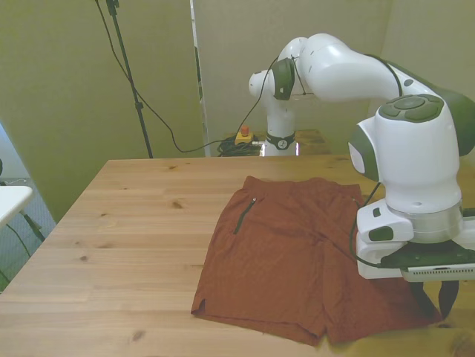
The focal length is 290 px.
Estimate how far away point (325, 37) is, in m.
0.614
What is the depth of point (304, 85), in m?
0.734
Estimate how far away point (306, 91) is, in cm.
74.7
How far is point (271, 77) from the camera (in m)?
0.750
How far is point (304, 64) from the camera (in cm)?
62.1
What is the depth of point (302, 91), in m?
0.746
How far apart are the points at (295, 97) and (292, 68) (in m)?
0.080
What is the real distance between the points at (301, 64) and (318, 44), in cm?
5.1
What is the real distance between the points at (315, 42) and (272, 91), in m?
0.177
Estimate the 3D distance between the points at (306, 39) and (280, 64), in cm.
9.7
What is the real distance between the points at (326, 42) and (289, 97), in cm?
18.2
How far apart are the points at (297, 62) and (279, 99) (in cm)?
12.4
